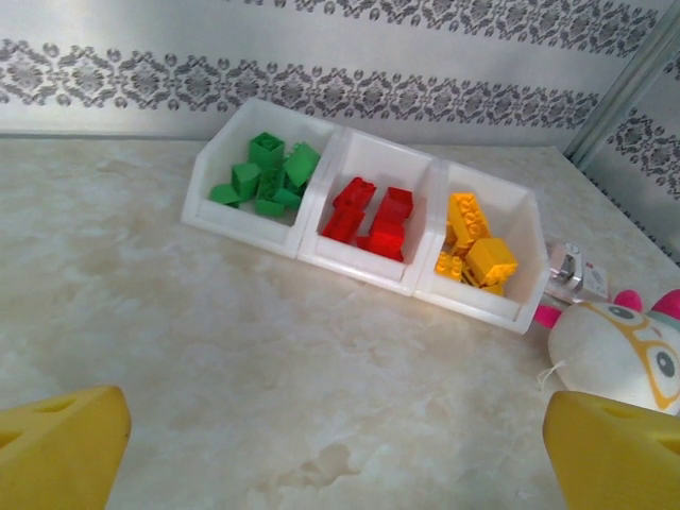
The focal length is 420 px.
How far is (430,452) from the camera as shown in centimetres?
34.1

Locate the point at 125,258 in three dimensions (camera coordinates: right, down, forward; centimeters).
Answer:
(-20.0, 0.0, 40.2)

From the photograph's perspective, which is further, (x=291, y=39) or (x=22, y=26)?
(x=291, y=39)

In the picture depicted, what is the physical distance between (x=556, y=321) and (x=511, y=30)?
41.8 cm

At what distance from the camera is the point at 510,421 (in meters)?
0.377

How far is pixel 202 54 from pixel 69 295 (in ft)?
1.014

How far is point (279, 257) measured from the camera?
44.7cm

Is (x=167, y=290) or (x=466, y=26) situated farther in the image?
(x=466, y=26)

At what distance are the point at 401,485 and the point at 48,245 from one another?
14.94 inches

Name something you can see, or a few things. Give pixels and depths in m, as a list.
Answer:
- tray (316,225): 0.408 m
- plush toy (622,356): 0.357 m
- orange-yellow legos (478,245): 0.447 m
- green legos (266,175): 0.495 m
- red legos (389,224): 0.433 m

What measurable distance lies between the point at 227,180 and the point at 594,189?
610mm

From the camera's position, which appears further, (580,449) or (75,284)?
(75,284)

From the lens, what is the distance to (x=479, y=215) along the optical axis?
48.4 centimetres

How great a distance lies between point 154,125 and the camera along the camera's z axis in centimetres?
53.2

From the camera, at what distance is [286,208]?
47.9 cm

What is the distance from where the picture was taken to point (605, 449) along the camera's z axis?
75 millimetres

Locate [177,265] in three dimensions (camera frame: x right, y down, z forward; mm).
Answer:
(-152, 7, 411)

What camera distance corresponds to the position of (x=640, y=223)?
2.357ft
